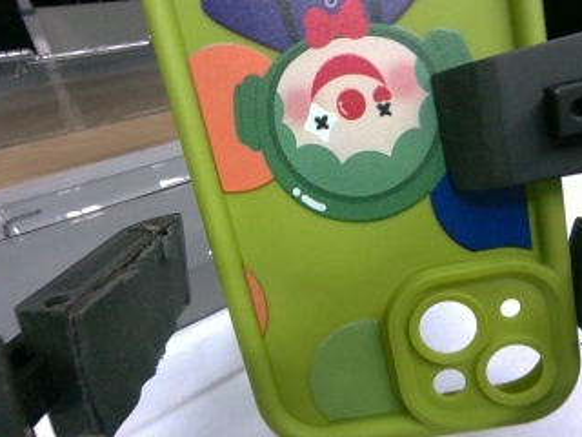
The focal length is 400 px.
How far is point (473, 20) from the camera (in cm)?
8.2
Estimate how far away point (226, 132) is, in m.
0.09
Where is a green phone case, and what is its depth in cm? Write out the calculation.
Position in the image: (361, 226)
Edge pixels: (207, 227), (560, 188)
Size in pixels = √((560 − 207)² + (227 − 188)²) = 355 px
Real size ≈ 7.4 cm
Distance = focal length × real size ÷ size in pixels = 400 × 7.4 ÷ 355 = 8.3 cm
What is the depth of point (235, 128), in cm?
8.5
